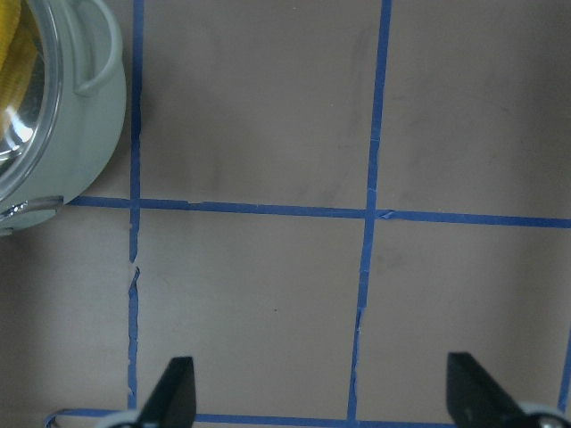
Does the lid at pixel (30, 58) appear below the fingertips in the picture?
no
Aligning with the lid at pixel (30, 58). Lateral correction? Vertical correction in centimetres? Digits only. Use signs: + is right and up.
[-25, 18]
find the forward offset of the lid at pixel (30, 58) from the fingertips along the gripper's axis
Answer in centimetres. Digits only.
23
